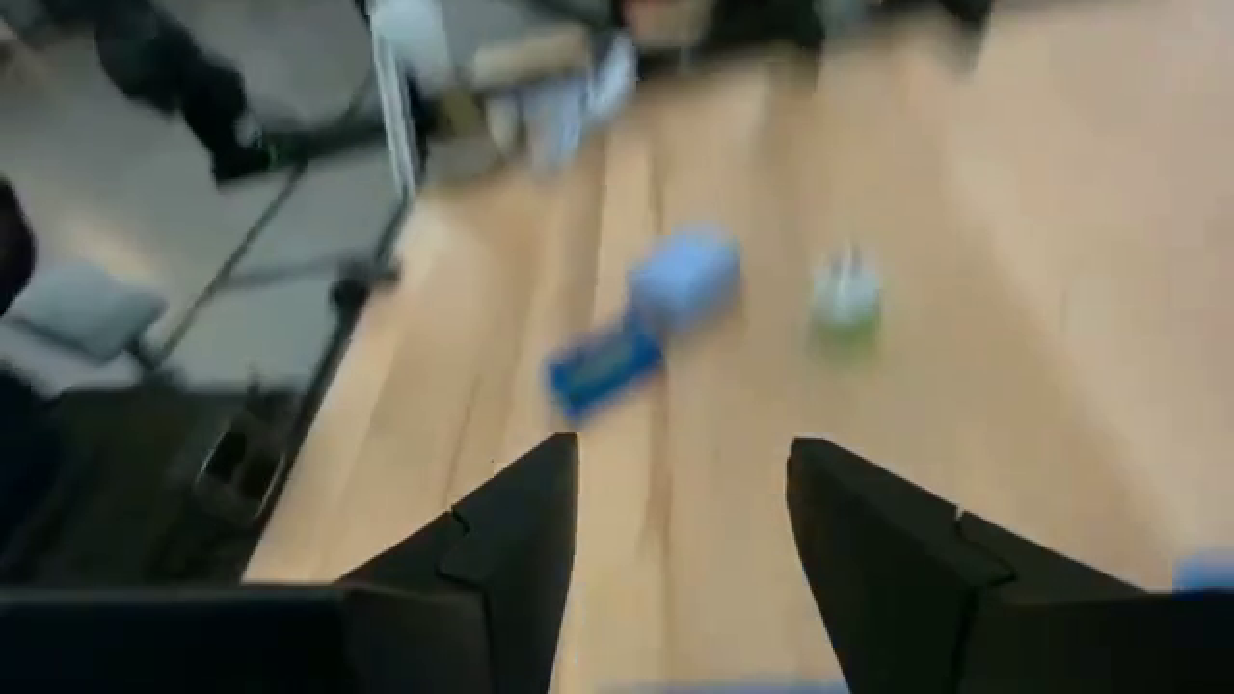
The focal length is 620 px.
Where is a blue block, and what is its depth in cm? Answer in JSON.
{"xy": [687, 280], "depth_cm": 35.3}
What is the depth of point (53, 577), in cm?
35.8
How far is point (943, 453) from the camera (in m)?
0.272
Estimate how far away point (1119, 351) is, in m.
0.283
